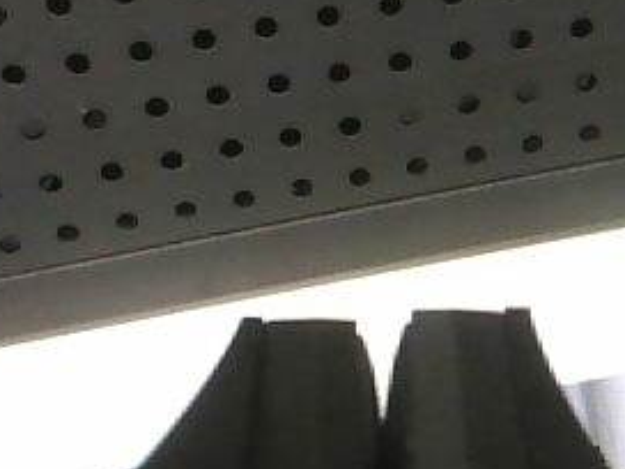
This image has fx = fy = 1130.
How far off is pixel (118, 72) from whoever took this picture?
Approx. 284 mm
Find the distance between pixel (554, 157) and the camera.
Approx. 304 mm
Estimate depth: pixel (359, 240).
Approx. 314 mm
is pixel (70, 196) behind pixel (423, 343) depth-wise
Yes
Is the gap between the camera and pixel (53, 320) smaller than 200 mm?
No
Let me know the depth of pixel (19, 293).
Approx. 317 mm
